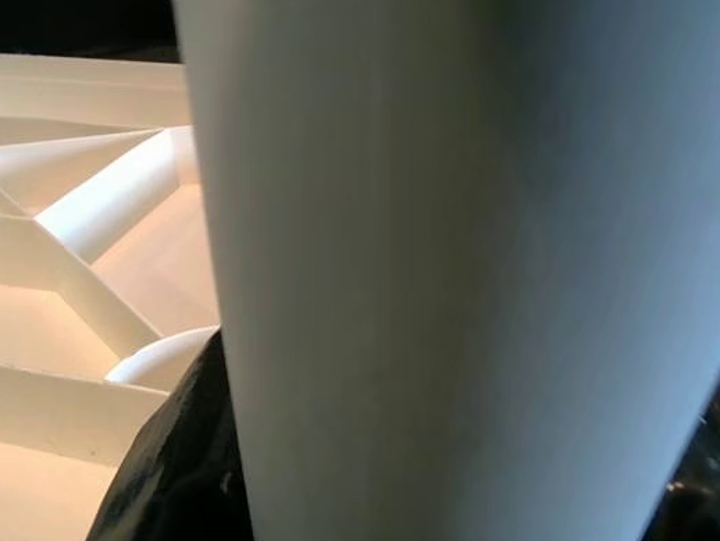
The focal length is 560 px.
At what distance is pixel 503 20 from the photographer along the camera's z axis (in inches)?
1.48

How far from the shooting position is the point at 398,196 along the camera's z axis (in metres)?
0.044

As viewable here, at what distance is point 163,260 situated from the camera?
0.196 metres

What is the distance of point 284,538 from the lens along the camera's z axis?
2.30 inches

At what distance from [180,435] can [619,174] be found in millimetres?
51

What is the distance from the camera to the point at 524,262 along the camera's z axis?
46 millimetres

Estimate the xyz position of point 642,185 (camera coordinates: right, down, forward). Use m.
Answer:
(0.022, -0.007, 0.043)

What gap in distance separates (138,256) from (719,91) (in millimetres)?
191

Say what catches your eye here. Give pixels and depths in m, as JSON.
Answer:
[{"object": "leg", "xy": [464, 255], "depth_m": 0.045}]

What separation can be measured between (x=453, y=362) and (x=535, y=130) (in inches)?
0.83

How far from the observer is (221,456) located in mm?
60

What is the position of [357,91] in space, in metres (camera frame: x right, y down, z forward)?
(0.000, -0.014, 0.042)

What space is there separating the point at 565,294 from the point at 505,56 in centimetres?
2.0

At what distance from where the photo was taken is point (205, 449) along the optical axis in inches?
2.39

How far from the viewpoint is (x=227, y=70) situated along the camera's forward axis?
0.157 ft
